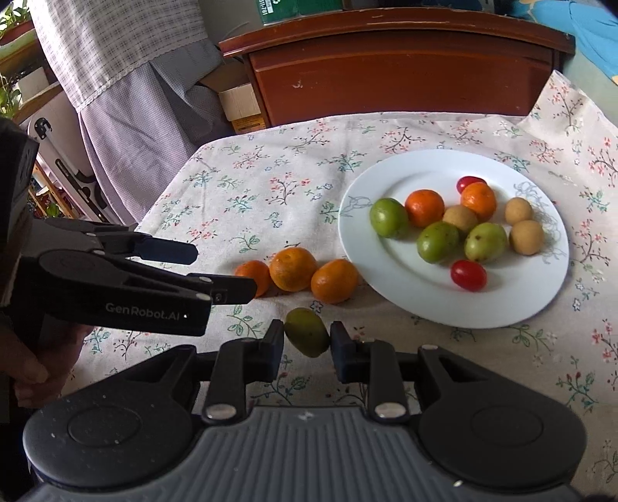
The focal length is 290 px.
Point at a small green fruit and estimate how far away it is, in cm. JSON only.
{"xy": [307, 332], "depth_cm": 13.7}
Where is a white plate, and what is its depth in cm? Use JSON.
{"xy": [386, 282], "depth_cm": 18.9}
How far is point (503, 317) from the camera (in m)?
0.150
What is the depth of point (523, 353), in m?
0.140
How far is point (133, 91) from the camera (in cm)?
43.8
